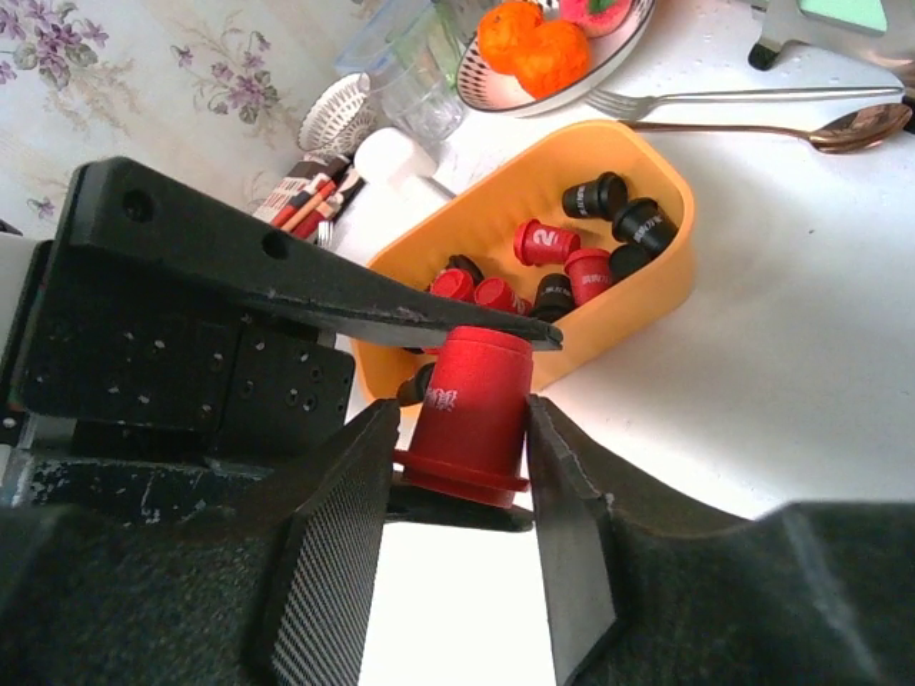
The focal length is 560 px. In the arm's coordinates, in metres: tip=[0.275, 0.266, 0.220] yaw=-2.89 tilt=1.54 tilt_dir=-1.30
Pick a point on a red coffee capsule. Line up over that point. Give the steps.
Red coffee capsule: pixel (462, 453)
Where the gripper would land: (440, 414)
Gap right in the picture ≈ 0.007 m
Gap up in the picture ≈ -0.013 m
Picture right, in the arm's axes = (cos(yaw), sin(yaw)) = (cos(-2.89), sin(-2.89)) = (-0.969, -0.249)
Picture up, in the arm's axes = (-sin(yaw), cos(yaw)) = (0.249, -0.969)
Move = gap right * picture right + gap up * picture up = 0.007 * (-0.969, -0.249) + (-0.013) * (0.249, -0.969) = (-0.010, 0.011) m
New position = tip + move = (0.275, 0.266) + (-0.010, 0.011) = (0.265, 0.277) m
Length of the move = sqrt((-0.010)^2 + 0.011^2) = 0.015 m
Lined up to begin with (within 0.02 m)? 0.015 < 0.02, so yes
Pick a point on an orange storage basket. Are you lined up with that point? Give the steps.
Orange storage basket: pixel (475, 227)
Where the gripper would land: (440, 414)
Gap right in the picture ≈ -0.072 m (measured in the arm's xy plane; from this camera angle, the point appears right of the landing spot)
Gap up in the picture ≈ 0.271 m
Picture right, in the arm's axes = (cos(yaw), sin(yaw)) = (cos(-2.89), sin(-2.89)) = (-0.969, -0.249)
Picture up, in the arm's axes = (-sin(yaw), cos(yaw)) = (0.249, -0.969)
Move = gap right * picture right + gap up * picture up = -0.072 * (-0.969, -0.249) + 0.271 * (0.249, -0.969) = (0.137, -0.245) m
New position = tip + move = (0.275, 0.266) + (0.137, -0.245) = (0.412, 0.021) m
Length of the move = sqrt(0.137^2 + (-0.245)^2) = 0.281 m
Lined up (within 0.02 m)? 0.281 >= 0.02, so no
